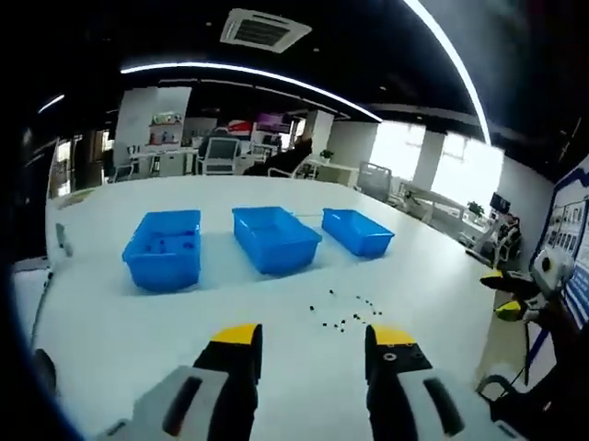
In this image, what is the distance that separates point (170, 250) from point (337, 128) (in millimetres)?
5859

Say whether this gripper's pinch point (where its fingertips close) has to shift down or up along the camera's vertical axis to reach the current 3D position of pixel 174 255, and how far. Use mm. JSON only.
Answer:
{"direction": "up", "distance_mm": 28}

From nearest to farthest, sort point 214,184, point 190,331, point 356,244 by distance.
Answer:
point 190,331, point 356,244, point 214,184

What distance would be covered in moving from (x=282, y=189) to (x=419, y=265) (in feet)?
2.085

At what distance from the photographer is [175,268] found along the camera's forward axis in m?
0.214

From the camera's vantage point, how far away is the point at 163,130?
2363 millimetres

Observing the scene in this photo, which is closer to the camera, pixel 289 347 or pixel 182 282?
pixel 289 347

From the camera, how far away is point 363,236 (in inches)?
15.38

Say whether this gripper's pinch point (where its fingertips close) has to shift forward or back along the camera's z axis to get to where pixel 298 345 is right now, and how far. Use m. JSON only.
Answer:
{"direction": "forward", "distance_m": 0.071}

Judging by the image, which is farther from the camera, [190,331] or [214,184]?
[214,184]

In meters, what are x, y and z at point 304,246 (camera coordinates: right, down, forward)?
(-0.007, 0.013, 0.320)

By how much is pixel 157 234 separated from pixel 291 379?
13.96 inches

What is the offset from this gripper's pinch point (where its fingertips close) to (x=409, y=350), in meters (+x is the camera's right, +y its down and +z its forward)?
(0.050, 0.002, -0.053)

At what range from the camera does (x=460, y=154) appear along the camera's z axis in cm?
315.7

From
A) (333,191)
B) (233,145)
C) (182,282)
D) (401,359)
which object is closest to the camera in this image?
(401,359)

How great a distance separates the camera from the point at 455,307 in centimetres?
29.6

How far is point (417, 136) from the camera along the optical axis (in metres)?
3.821

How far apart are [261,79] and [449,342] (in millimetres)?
4750

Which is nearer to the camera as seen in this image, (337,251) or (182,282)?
(182,282)

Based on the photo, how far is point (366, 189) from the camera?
218.2 cm

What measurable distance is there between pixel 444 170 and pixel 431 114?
1491 mm

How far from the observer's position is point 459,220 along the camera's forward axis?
1.530m

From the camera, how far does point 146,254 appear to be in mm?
185

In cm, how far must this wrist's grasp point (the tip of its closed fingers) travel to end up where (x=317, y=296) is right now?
15.9

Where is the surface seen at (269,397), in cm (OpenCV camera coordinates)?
(-3.6, 14.6, 13.2)

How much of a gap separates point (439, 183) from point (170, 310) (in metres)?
5.070

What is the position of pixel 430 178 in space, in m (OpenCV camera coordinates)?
(2.952, -1.462, 3.888)
